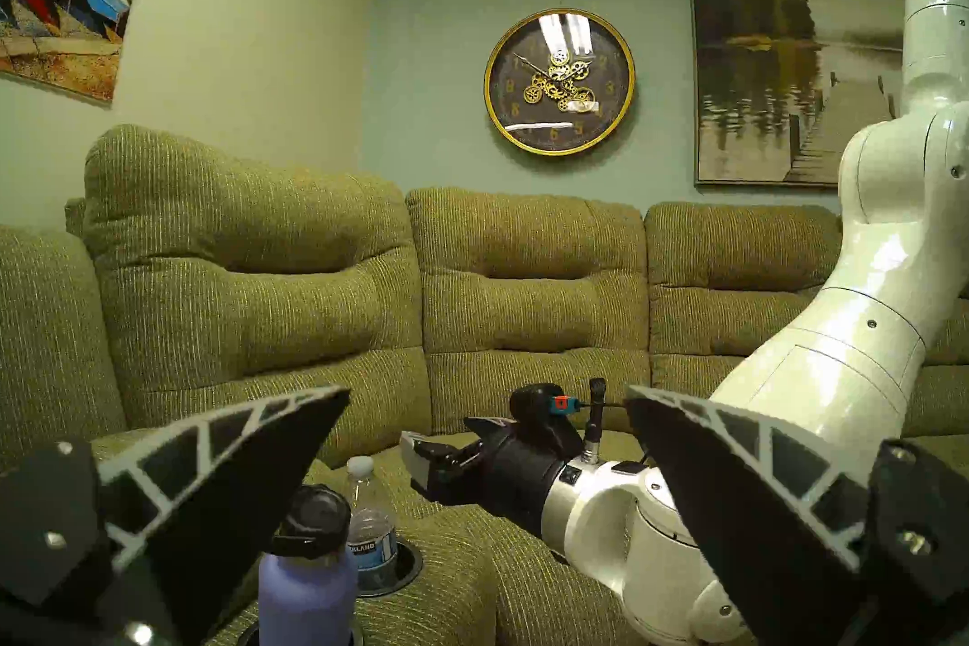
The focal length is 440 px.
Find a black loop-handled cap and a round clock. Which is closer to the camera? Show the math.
Black loop-handled cap: pixel (315, 530), depth ~ 26.1 cm
Round clock: pixel (560, 71), depth ~ 169.8 cm
Compare the depths: 26.1 < 169.8
Answer: black loop-handled cap
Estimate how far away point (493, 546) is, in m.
0.579
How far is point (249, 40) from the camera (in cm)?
133.0
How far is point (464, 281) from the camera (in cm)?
118.2
